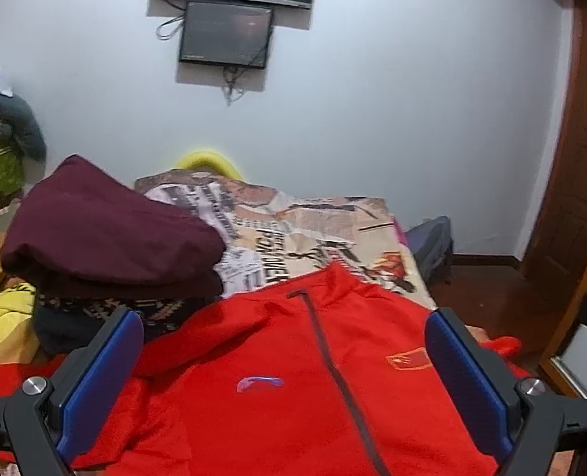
> Straight-line distance, pixel (293,157) to pixel (380,364) (centimetres)? Round it. Leave out the unit.
130
> Find a bed and give the pixel.
(312,228)
> Depth estimate for pixel (162,33), please. Answer in centimetres. Round it. Leave out the unit.
127
> Any red jacket in view? Return a boolean.
true
